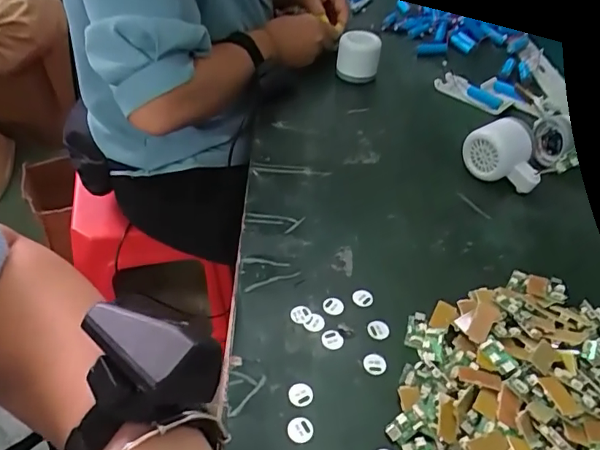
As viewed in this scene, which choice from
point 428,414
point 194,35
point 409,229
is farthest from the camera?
point 194,35

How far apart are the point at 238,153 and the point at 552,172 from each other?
0.50 meters

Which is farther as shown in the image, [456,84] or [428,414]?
[456,84]

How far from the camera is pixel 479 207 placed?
555mm

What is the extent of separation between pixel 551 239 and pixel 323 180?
0.798 ft

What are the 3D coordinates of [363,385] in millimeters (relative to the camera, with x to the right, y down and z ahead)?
(47, 118, 362)

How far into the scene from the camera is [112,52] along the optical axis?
22.28 inches

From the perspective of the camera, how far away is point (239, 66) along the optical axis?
0.71 m

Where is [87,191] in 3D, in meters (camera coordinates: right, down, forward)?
(-0.361, -0.058, 0.838)

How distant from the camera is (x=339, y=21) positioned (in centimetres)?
95.6

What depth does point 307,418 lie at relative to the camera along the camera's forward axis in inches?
13.33

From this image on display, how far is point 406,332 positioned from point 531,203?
0.26 meters

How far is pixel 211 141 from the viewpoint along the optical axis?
0.77 metres

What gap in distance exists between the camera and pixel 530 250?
0.49 metres

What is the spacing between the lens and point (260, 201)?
20.35 inches

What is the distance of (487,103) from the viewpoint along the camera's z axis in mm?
798

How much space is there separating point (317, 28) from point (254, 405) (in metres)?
0.70

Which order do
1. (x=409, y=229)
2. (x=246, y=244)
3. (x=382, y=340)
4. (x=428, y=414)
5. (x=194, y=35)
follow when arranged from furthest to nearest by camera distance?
1. (x=194, y=35)
2. (x=409, y=229)
3. (x=246, y=244)
4. (x=382, y=340)
5. (x=428, y=414)

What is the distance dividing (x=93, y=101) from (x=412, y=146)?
0.43 meters

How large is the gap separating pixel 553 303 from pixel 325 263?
0.666 ft

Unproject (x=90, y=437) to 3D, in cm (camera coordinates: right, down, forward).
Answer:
(-9.0, 9.2, 21.2)

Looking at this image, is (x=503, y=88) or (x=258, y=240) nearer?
(x=258, y=240)

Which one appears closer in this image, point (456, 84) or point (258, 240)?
point (258, 240)
